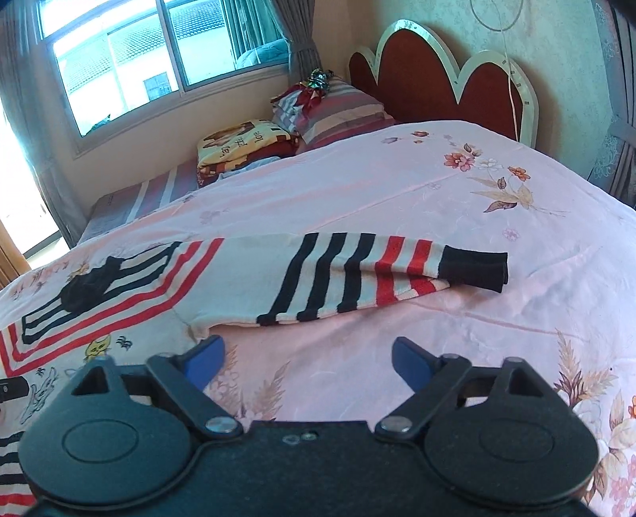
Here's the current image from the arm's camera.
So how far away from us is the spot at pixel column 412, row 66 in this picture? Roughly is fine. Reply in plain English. The picture puts the spot at pixel column 412, row 66 at a depth of 45 in.
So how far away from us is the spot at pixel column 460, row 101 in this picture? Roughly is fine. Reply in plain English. The picture puts the spot at pixel column 460, row 101 at a depth of 39 in.
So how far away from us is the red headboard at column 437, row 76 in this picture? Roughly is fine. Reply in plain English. The picture puts the red headboard at column 437, row 76 at a depth of 41 in.
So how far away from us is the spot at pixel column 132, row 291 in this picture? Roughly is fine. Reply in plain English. The picture puts the spot at pixel column 132, row 291 at a depth of 15 in.
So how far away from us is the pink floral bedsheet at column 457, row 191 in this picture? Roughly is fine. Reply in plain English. The picture puts the pink floral bedsheet at column 457, row 191 at a depth of 16 in.
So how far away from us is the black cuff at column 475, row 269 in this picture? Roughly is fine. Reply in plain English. The picture puts the black cuff at column 475, row 269 at a depth of 11 in.
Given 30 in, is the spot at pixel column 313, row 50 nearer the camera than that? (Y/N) N
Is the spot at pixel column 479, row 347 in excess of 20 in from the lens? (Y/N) N
